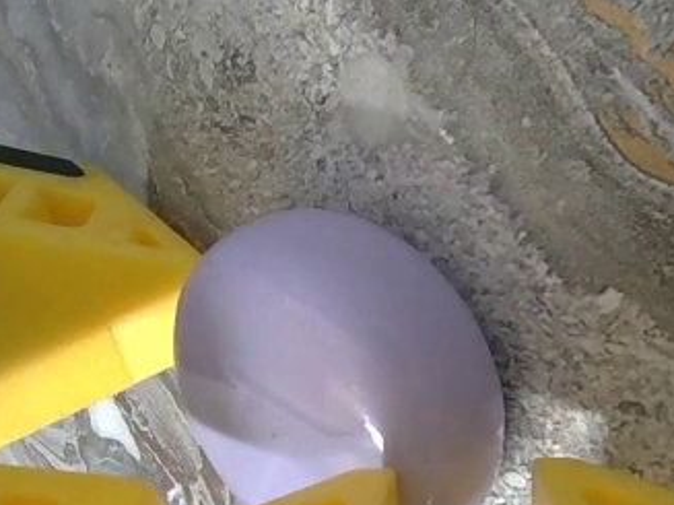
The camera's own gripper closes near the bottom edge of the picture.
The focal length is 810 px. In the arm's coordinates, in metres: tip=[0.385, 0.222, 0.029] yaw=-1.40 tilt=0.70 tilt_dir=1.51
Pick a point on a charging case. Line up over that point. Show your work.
Charging case: at (334, 367)
Where the gripper would land: (465, 499)
Error right in the image ≈ -0.012 m
Error up in the image ≈ 0.016 m
Image right, in the arm's axes = (cos(yaw), sin(yaw)) = (cos(-1.40), sin(-1.40)) = (0.170, -0.985)
Image up, in the arm's axes = (-sin(yaw), cos(yaw)) = (0.985, 0.170)
Move = error right × image right + error up × image up = -0.012 × (0.170, -0.985) + 0.016 × (0.985, 0.170) = (0.014, 0.015) m
Goal = tip + move = (0.385, 0.222) + (0.014, 0.015) = (0.399, 0.237) m
Distance to move = √(0.014² + 0.015²) = 0.021 m
Already lined up (within 0.02 m)? 0.021 ≥ 0.02, so no
